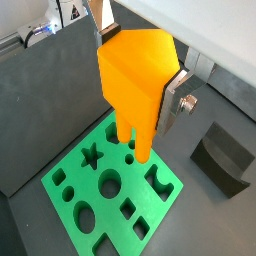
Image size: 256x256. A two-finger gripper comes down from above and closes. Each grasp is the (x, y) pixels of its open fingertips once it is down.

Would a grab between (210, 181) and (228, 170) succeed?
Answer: Yes

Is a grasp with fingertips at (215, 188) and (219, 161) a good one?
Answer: Yes

